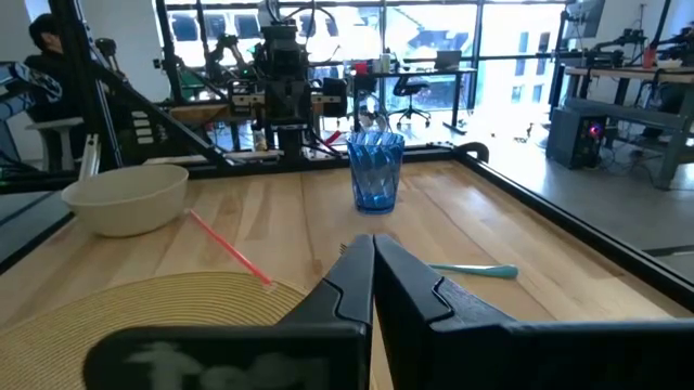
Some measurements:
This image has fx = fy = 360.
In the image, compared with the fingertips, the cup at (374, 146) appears higher.
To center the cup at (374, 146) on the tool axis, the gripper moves 3cm right and 6cm down.
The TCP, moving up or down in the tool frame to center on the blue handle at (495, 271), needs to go 17cm down.
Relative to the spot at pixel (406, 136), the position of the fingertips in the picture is lower.
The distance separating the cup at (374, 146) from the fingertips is 42cm.
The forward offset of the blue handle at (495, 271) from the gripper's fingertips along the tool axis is 25cm.
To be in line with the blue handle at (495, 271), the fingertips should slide 16cm right.
